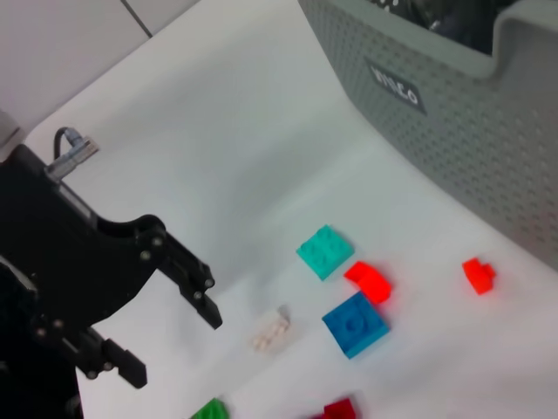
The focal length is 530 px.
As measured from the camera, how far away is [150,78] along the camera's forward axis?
0.68 m

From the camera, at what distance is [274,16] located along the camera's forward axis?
0.62 m

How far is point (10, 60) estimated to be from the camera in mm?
692

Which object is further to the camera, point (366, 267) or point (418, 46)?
point (366, 267)

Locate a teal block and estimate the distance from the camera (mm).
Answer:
[324, 251], 382 mm

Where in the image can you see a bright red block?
(368, 281)

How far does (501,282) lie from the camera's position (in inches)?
12.57

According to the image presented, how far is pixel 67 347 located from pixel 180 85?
409 millimetres

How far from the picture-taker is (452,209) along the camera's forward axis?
363mm

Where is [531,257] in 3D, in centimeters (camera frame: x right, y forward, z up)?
(14.8, 31.9, -2.8)

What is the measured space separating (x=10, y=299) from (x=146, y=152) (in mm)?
867

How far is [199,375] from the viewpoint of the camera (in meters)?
0.38

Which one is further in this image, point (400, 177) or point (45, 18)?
point (45, 18)

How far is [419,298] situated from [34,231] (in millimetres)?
226

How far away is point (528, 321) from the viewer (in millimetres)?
300

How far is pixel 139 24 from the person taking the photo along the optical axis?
737 millimetres

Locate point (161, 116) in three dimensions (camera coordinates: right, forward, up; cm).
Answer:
(-14.2, 61.2, 11.0)

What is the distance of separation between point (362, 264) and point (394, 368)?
7.0 cm

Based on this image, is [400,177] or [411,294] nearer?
[411,294]
